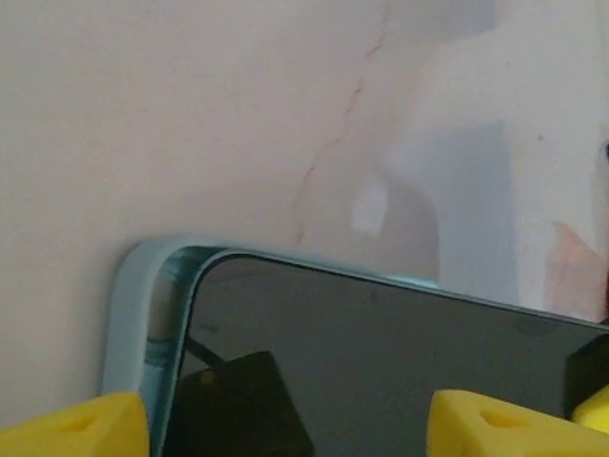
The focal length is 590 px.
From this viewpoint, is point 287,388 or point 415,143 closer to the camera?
point 287,388

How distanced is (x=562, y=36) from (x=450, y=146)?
275 millimetres

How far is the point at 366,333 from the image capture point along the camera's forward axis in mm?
138

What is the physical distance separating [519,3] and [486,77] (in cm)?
9.7

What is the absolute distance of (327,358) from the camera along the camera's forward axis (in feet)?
0.436

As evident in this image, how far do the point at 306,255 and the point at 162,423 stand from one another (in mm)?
73

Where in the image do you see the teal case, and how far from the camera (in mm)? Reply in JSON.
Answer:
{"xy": [138, 324], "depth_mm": 116}

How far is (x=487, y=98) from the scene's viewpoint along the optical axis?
316 mm

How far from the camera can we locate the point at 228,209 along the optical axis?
0.487 ft

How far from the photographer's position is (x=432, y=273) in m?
0.245

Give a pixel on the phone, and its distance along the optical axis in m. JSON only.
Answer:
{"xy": [397, 399], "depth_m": 0.141}

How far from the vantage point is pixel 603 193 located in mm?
564

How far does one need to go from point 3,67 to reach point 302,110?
9.2 cm

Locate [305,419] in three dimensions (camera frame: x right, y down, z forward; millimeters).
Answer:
(0, 41, 129)

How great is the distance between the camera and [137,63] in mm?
127

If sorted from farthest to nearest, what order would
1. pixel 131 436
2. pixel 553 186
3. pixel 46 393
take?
pixel 553 186 > pixel 46 393 > pixel 131 436

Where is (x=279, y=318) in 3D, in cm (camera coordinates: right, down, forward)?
(-0.5, 2.0, 12.9)

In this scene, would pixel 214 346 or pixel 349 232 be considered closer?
pixel 214 346

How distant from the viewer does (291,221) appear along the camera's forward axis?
0.557ft
